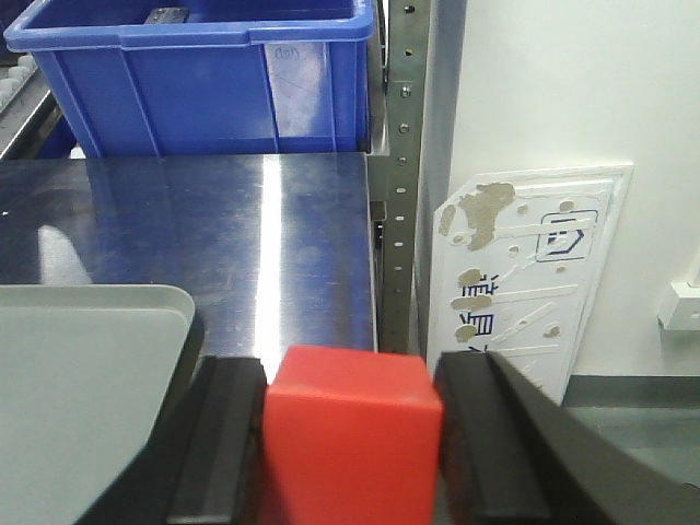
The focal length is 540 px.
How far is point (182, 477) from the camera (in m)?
0.077
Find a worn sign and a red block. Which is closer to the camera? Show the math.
Worn sign: at (524, 272), depth ~ 97.0 cm
Red block: at (353, 432), depth ~ 9.4 cm
Comparison: 9.4 < 97.0
Answer: red block
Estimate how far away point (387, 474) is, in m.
0.096
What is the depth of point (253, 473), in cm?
8.5
